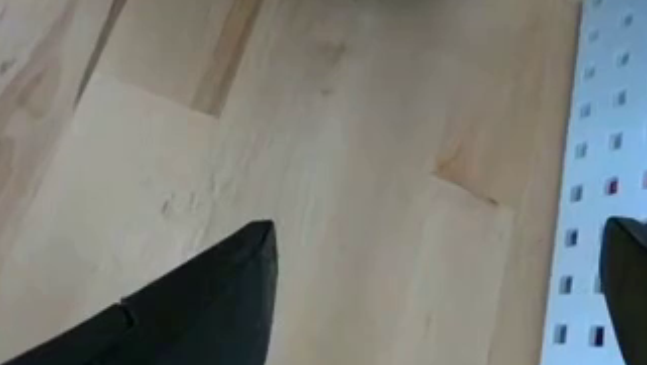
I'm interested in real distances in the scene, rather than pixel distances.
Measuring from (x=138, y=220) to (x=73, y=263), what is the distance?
0.073 feet

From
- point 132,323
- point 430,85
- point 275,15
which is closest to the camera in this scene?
point 132,323

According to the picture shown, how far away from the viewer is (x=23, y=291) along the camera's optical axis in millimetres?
202

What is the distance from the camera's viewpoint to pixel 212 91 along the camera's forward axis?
233 millimetres

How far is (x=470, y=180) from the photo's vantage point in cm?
27.1

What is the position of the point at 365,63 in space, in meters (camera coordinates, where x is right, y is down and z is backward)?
(0.017, -0.048, -0.259)

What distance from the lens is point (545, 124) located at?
0.292 m

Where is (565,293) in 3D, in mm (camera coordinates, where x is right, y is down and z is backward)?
(100, 46, -264)

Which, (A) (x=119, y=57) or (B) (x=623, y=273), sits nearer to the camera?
(B) (x=623, y=273)

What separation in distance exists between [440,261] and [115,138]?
12.9cm

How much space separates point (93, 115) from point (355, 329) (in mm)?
116

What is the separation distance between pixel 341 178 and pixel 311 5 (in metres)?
0.069

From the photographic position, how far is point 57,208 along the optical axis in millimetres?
208

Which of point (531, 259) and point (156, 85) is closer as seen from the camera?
point (156, 85)

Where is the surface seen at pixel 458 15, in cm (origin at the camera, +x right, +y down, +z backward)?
(6.0, -7.4, -28.1)

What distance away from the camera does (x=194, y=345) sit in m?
0.073

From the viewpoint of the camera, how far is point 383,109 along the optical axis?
10.20 inches

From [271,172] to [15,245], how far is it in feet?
0.271

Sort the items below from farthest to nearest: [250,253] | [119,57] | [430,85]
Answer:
1. [430,85]
2. [119,57]
3. [250,253]

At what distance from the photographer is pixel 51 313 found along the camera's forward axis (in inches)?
8.04

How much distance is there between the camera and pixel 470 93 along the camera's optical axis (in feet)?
0.910

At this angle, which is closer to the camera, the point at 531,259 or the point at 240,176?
the point at 240,176

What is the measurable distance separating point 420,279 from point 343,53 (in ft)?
0.306
